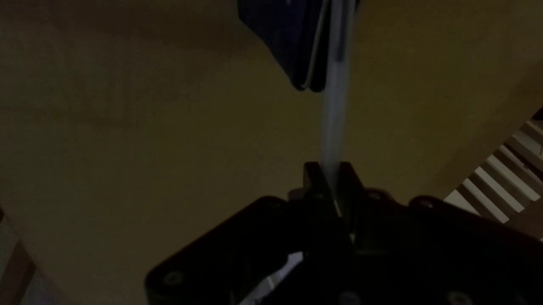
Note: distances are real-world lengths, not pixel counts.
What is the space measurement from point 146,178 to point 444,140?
415 mm

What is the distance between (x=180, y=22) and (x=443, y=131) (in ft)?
1.241

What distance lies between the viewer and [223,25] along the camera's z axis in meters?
0.262

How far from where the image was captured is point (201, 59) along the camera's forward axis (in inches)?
10.98

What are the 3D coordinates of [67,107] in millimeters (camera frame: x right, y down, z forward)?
(-185, -41, 280)

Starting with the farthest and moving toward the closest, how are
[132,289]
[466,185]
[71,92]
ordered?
[466,185] > [132,289] > [71,92]

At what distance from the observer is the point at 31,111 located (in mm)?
274

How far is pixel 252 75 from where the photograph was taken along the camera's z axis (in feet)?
0.997

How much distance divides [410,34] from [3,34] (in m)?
0.348

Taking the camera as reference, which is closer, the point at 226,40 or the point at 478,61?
the point at 226,40

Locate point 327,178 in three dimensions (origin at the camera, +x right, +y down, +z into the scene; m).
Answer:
(0.028, 0.013, 0.160)

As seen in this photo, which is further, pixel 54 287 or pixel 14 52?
pixel 54 287

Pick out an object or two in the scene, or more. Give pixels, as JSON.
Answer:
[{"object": "parse", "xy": [292, 38]}, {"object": "pen", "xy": [335, 123]}]

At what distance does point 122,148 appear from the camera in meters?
0.327

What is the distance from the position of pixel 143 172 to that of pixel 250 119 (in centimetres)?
13.9

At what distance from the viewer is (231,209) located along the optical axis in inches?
17.90

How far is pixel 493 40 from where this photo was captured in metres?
0.343

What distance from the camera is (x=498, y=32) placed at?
33.8cm
